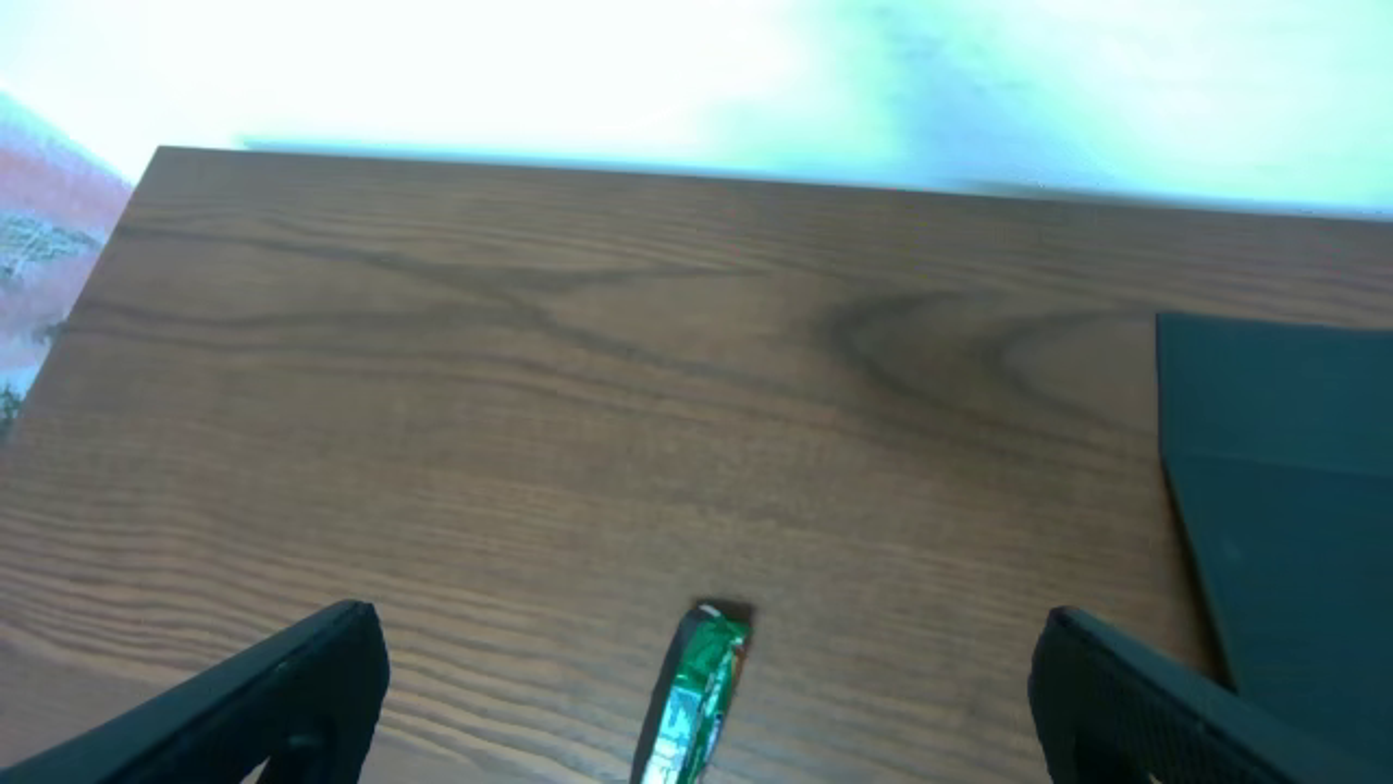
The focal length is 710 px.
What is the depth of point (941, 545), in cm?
35.2
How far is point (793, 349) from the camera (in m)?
0.40
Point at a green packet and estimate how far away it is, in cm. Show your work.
Location: (699, 676)
Endpoints: (658, 684), (728, 707)
Size in the image = sqrt((728 - 658)^2 + (707 - 684)^2) = 74 px
Physical size: about 3.5 cm
Distance = focal length * physical size / size in the image = 710 * 3.5 / 74 = 33.6 cm
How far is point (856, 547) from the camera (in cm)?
35.8
